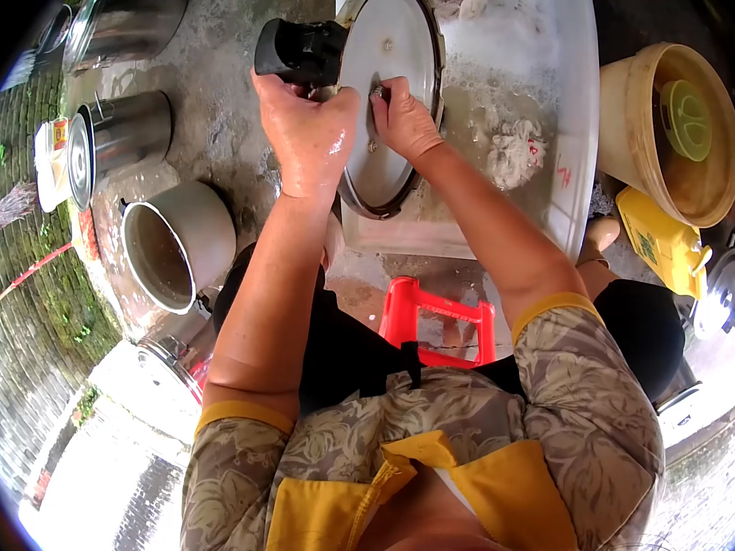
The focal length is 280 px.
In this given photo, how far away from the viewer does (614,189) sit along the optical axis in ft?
1.56

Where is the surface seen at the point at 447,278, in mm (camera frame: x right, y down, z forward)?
(206, 6, 715)

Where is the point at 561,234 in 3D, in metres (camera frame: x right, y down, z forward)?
(0.385, -0.088, 0.466)

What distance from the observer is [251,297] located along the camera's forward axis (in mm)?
230

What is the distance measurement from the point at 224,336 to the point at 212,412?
0.07 metres

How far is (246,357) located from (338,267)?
0.56 m

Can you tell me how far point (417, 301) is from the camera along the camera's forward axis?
67.3 centimetres

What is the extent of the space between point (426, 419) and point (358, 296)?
1.996ft

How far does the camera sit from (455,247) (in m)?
0.49

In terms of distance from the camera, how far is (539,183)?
503mm

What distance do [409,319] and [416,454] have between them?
0.46m

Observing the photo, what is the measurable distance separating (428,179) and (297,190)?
7.85 inches

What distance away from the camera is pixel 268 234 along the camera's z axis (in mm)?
222

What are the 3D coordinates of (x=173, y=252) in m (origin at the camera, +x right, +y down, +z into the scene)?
(-0.660, -0.085, 0.794)

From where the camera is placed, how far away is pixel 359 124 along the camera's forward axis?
331mm

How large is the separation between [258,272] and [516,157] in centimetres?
49.1

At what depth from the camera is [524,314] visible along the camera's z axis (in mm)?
250

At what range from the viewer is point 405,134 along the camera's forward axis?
32.4 centimetres
